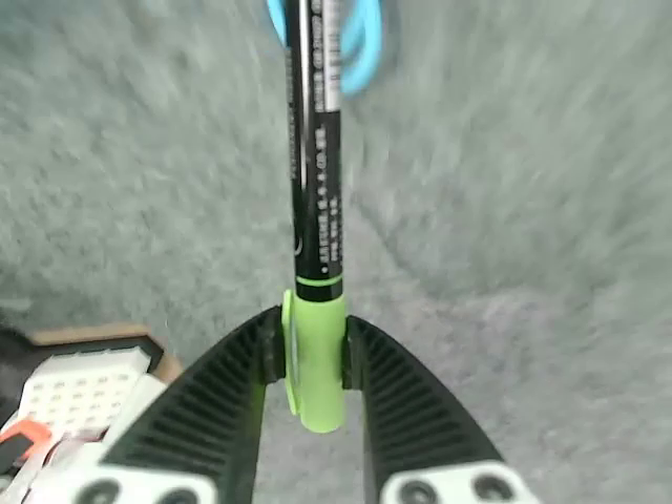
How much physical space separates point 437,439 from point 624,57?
17.2 cm

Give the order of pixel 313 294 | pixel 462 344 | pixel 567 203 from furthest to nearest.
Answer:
1. pixel 462 344
2. pixel 567 203
3. pixel 313 294

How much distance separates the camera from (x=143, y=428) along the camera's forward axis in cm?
8.4

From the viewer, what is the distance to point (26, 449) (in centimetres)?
23.5

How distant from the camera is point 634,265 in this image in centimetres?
22.3

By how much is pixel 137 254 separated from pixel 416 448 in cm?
18.2

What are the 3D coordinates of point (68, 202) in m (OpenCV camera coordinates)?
(-0.124, -0.023, 0.214)

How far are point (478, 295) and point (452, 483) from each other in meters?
0.162

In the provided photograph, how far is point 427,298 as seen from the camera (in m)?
0.231

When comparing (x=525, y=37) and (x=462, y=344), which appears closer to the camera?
(x=525, y=37)

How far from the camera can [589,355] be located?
24.5cm

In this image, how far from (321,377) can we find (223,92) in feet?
0.412

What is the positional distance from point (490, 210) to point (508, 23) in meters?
0.075

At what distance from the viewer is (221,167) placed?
20.5 centimetres

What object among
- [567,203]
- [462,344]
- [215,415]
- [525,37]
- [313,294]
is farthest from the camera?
[462,344]

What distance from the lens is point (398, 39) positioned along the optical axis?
181mm

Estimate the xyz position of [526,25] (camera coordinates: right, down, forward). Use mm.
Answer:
(68, -85, 178)

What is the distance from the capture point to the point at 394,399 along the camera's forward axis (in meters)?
0.098

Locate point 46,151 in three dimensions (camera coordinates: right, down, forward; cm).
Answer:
(-12.8, -4.3, 20.4)

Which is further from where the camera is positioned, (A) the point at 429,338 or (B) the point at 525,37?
(A) the point at 429,338

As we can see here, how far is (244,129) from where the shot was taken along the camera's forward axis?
0.197 meters

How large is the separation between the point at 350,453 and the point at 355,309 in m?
0.097

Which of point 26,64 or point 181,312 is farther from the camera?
point 181,312
